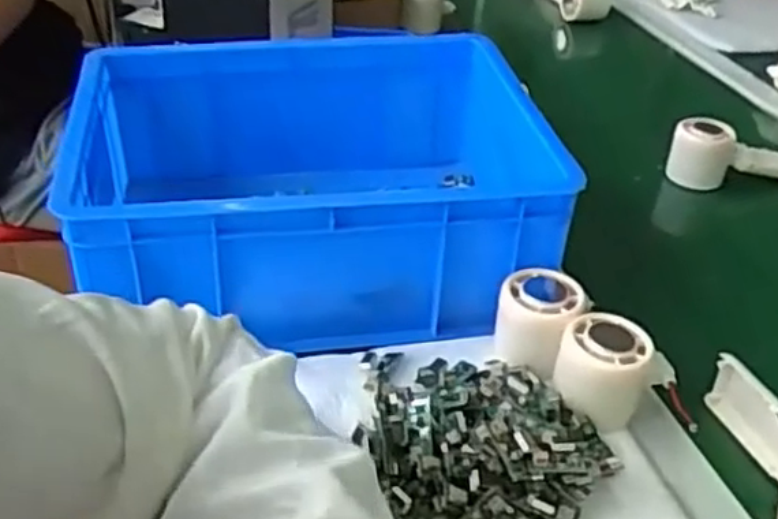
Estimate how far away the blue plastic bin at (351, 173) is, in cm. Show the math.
Edge pixels: (51, 208), (586, 183)
Actual size ≈ 41.4 cm
Size in pixels = sqrt((586 - 51)^2 + (208 - 183)^2) = 536 px
Focal length ≈ 880 px
Distance = focal length * actual size / size in pixels = 880 * 41.4 / 536 = 68.0 cm
